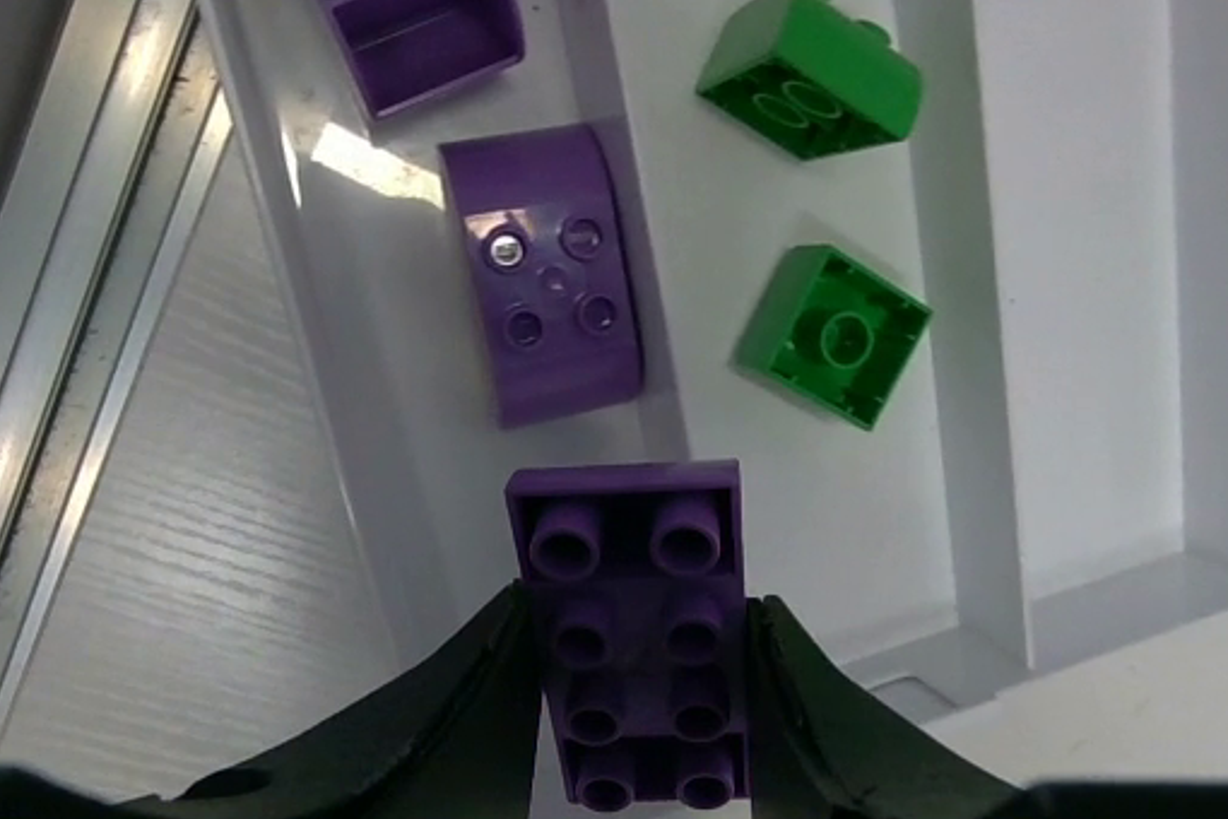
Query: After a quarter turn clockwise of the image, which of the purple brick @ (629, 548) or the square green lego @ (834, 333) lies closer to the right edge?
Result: the square green lego
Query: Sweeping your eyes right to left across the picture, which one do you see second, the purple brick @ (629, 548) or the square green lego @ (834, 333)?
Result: the purple brick
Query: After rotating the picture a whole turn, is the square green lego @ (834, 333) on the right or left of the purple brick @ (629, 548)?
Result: right
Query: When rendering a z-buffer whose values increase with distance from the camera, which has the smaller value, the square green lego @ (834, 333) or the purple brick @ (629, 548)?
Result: the purple brick
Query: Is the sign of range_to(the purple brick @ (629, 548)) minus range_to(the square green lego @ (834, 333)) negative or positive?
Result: negative
